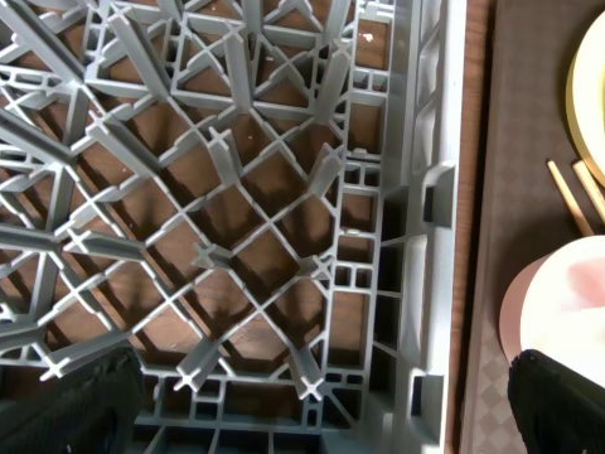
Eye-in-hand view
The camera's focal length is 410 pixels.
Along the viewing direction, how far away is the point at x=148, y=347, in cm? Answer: It's roughly 26.1 centimetres from the lens.
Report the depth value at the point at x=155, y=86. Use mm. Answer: That's 254 millimetres.
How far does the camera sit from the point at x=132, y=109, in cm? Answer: The depth is 26.7 centimetres.
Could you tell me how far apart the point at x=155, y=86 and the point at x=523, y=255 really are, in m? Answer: They're about 0.272 metres apart.
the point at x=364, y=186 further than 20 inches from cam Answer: no
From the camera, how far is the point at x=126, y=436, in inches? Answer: Around 3.6 inches.
